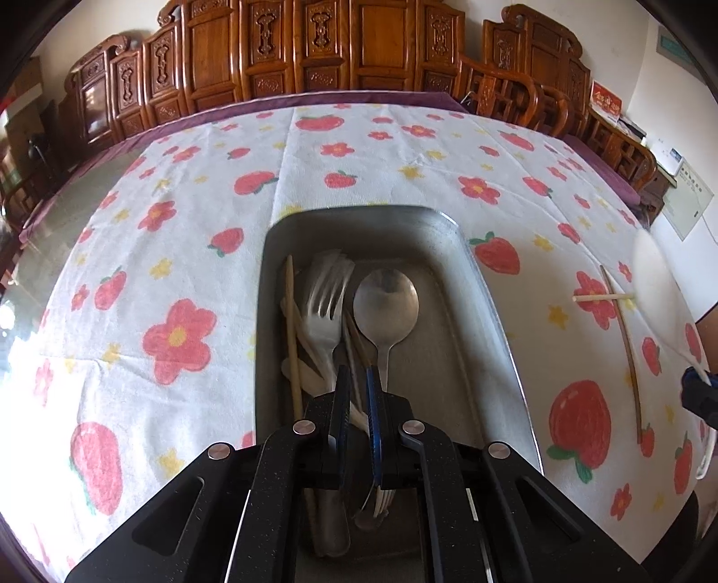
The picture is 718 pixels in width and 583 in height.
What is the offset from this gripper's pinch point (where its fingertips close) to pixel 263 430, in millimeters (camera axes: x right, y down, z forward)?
(-41, 20, -23)

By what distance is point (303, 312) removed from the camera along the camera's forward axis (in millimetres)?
171

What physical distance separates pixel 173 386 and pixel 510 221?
0.343m

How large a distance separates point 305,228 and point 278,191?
127mm

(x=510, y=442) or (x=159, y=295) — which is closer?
(x=510, y=442)

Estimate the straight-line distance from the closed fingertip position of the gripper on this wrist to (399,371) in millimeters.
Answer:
46

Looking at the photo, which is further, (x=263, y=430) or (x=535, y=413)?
(x=535, y=413)

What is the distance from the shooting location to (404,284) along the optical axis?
0.588 feet

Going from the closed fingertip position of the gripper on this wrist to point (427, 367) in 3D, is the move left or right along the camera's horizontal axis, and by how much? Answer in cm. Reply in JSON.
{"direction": "right", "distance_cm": 4.4}

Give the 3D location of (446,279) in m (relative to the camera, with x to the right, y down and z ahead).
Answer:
(0.063, -0.019, 0.190)

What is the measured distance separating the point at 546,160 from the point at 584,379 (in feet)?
1.410

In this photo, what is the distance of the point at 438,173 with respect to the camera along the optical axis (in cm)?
29.8

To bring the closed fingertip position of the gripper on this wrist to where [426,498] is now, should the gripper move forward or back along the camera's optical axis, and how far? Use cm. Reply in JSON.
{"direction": "back", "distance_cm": 7.8}

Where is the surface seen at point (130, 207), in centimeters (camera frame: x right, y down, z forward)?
(-31.3, -13.4, 26.5)

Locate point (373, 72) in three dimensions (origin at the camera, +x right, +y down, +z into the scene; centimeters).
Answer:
(6.0, -93.1, 81.1)

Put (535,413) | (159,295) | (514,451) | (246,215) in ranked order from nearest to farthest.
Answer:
(514,451)
(535,413)
(159,295)
(246,215)

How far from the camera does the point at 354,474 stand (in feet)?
0.436

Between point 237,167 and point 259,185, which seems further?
point 237,167

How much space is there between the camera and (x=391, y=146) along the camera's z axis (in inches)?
12.98

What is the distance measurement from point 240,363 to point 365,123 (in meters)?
0.401

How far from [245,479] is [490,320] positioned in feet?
0.433

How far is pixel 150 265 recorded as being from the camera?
211 millimetres

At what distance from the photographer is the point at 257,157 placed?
0.310 m

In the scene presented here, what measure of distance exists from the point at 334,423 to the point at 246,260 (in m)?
0.173

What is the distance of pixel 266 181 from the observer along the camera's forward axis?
0.276 metres

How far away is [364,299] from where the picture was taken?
17.8 centimetres

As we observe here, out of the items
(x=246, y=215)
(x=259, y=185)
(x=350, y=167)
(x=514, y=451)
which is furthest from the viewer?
(x=350, y=167)
